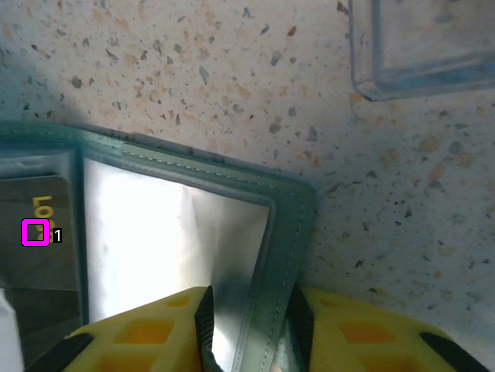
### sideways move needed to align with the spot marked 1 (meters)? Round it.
left by 0.07

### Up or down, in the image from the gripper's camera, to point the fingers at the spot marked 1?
up

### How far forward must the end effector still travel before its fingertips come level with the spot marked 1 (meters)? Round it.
0.01

